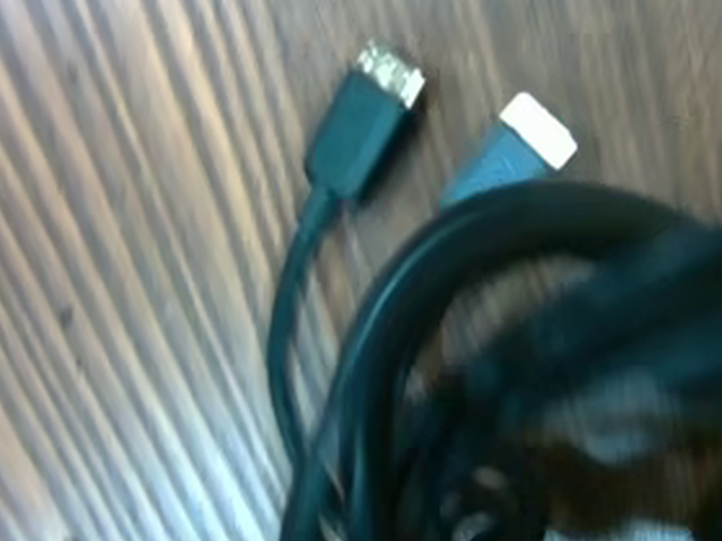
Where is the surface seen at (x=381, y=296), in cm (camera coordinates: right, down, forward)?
(0.4, 0.5, 16.0)

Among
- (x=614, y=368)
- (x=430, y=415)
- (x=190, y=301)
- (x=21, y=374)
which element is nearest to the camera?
(x=614, y=368)

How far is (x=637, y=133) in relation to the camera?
147 millimetres

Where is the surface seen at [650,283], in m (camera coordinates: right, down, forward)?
(0.049, 0.002, 0.138)

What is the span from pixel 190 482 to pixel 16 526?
5.5 centimetres

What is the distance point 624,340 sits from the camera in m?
0.14

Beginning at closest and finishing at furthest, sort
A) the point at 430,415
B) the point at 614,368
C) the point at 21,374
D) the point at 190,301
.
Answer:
the point at 614,368 < the point at 430,415 < the point at 190,301 < the point at 21,374

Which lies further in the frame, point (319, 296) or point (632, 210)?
point (319, 296)

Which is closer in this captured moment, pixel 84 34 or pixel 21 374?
pixel 84 34

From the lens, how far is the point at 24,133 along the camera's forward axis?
0.18 m

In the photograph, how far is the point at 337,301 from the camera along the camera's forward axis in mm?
178

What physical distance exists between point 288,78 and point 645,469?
0.11m

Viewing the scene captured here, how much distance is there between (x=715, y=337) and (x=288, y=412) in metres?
0.10

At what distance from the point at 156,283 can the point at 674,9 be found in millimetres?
118

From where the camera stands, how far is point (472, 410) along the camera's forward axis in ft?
0.52

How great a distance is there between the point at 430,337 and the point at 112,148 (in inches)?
2.86

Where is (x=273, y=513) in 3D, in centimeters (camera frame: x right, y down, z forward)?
(-2.1, 5.9, 20.8)

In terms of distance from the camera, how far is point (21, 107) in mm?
180

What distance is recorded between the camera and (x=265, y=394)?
194 mm

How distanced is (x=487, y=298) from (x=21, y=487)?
13.5 cm

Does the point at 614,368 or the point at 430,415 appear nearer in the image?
the point at 614,368

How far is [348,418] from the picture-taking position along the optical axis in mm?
162

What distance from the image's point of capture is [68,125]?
0.587 feet
